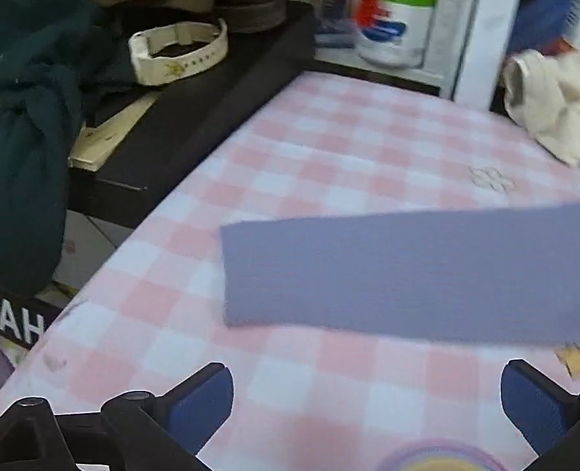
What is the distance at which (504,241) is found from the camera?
0.998ft

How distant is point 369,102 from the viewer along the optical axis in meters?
0.477

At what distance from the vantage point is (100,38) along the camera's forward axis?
0.363 m

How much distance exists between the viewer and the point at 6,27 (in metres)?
0.339

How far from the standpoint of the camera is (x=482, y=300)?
0.259m

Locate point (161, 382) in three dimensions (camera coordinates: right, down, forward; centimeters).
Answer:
(-5.9, 6.5, 20.8)

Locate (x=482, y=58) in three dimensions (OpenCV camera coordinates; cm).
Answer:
(19.8, -19.1, 46.4)

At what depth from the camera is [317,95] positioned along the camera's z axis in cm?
47.8

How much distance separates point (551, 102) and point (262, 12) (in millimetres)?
298

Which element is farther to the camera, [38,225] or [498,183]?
[498,183]

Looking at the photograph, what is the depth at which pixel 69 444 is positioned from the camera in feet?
0.275

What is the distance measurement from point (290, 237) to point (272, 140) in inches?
5.07

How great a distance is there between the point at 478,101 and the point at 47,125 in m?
0.424

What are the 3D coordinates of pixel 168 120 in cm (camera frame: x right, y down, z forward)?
(-9.6, -8.9, 36.5)

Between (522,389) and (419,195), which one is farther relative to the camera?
(419,195)

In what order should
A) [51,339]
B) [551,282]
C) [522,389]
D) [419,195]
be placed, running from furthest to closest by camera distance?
[419,195]
[551,282]
[51,339]
[522,389]

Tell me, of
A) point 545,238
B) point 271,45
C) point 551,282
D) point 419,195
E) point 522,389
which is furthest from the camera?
point 271,45

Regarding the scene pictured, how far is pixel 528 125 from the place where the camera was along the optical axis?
450 millimetres

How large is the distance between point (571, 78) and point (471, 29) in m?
0.118

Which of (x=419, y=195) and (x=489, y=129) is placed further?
(x=489, y=129)

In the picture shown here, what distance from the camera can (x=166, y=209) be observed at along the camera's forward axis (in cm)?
30.9

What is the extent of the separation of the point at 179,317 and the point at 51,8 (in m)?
0.297

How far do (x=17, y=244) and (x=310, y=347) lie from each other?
0.239 meters
